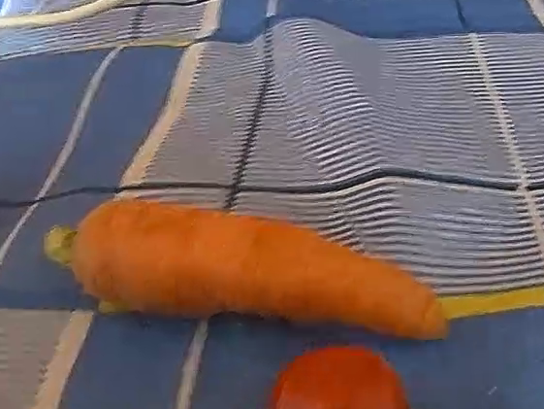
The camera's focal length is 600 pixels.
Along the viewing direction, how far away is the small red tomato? About 4.2 in
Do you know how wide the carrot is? About 0.9 in
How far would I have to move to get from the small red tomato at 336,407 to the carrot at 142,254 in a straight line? About 2.6 in
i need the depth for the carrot About 5.6 in
